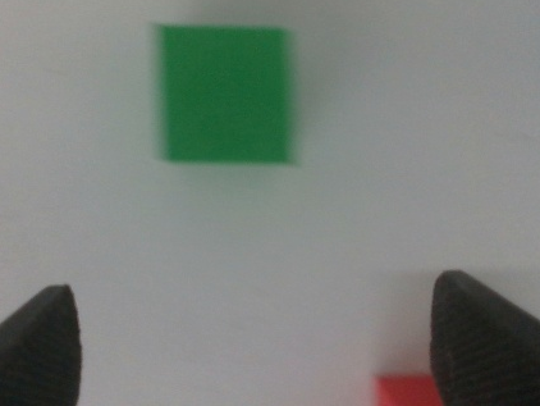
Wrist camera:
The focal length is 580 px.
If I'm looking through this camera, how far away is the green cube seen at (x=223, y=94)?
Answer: Its depth is about 213mm.
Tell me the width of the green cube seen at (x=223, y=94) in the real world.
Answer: Close to 49mm.
